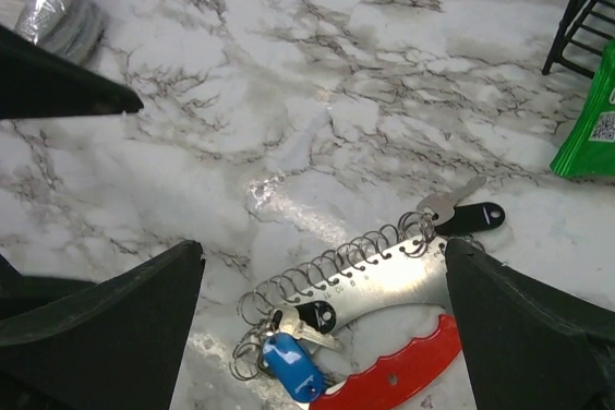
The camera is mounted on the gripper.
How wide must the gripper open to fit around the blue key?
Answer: 2.4 centimetres
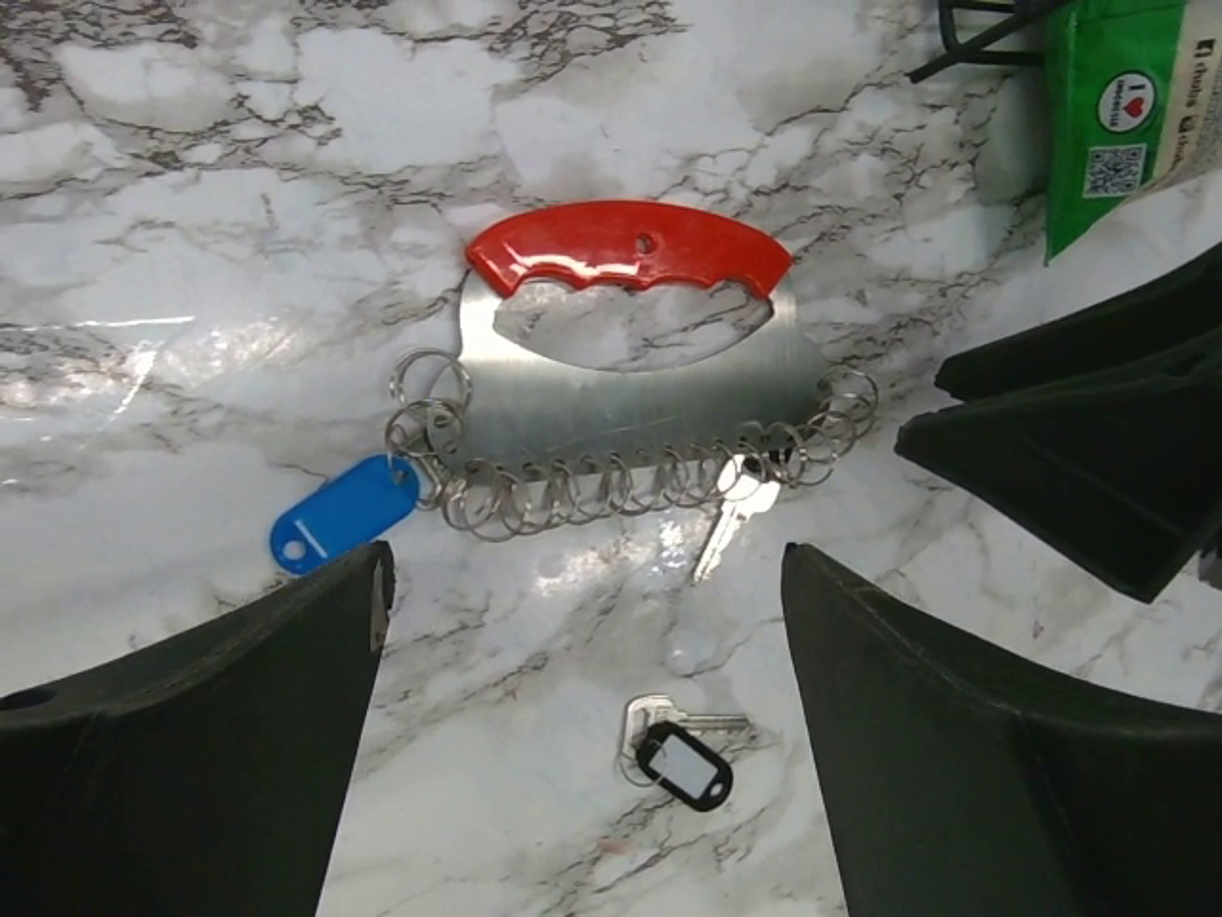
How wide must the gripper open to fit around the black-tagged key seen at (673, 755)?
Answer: 2.1 centimetres
